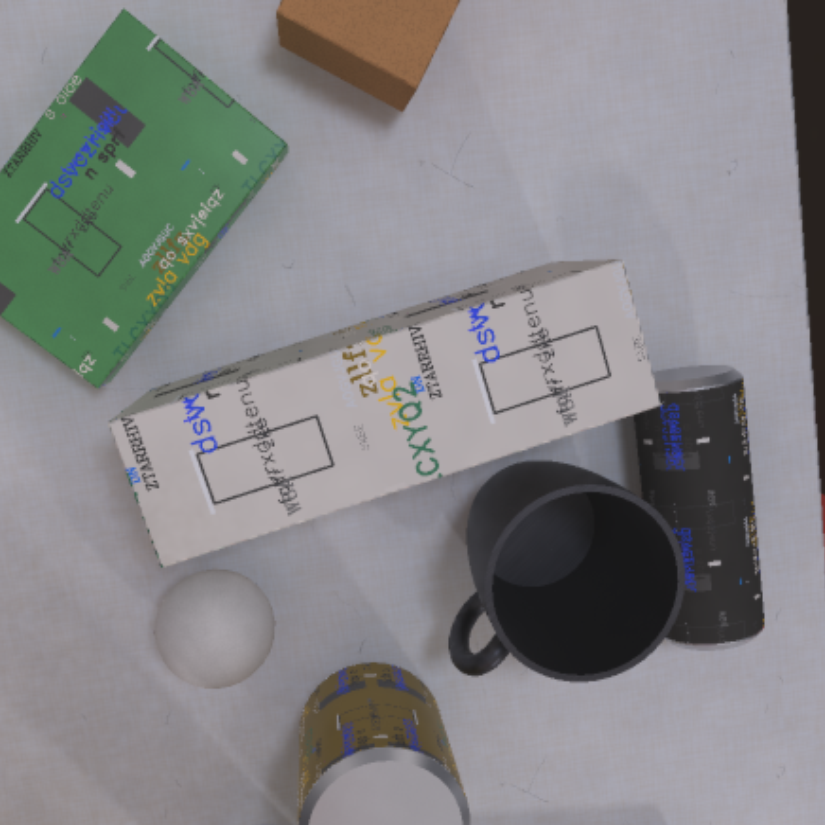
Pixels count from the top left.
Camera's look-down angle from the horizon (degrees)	81°
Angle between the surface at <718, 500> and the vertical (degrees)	88°
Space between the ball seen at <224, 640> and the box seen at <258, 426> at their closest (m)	0.029 metres
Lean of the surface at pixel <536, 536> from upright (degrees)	90°
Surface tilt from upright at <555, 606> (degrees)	7°
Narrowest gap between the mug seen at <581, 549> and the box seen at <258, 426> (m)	0.023 metres
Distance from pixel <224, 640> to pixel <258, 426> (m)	0.127 metres
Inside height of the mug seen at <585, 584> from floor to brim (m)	0.104 metres
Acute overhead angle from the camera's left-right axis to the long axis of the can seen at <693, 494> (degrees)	82°
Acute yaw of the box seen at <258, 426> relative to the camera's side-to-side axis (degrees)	17°
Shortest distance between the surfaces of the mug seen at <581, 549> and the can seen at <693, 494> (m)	0.013 metres
